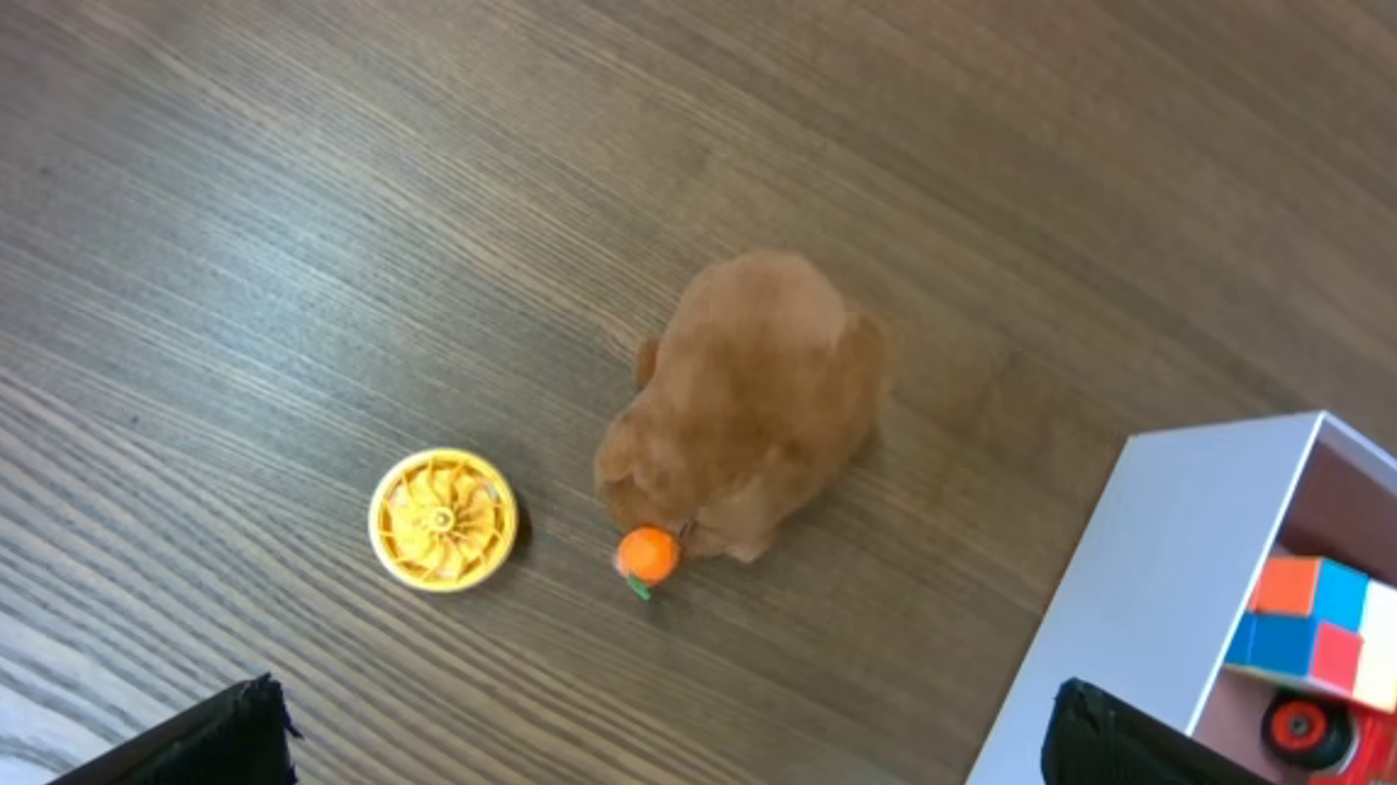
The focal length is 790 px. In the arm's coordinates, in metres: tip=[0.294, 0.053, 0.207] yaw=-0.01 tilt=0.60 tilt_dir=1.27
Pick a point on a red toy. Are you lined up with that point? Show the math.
Red toy: at (1378, 754)
Spot straight below the gripper: (559, 592)
Offset right in the picture: about 0.338 m
Offset up in the picture: about -0.068 m
Picture right, in the arm's axes = (cos(yaw), sin(yaw)) = (cos(-0.01), sin(-0.01)) = (1.000, -0.010)
Picture up, in the arm's axes = (-sin(yaw), cos(yaw)) = (0.010, 1.000)
Move = offset right * picture right + offset up * picture up = 0.338 * (1.000, -0.010) + (-0.068) * (0.010, 1.000) = (0.337, -0.071) m
Goal = tip + move = (0.294, 0.053) + (0.337, -0.071) = (0.631, -0.018) m
Distance to move = sqrt(0.337^2 + (-0.071)^2) = 0.344 m
Lined up (within 0.02 m)? 0.344 >= 0.02, so no
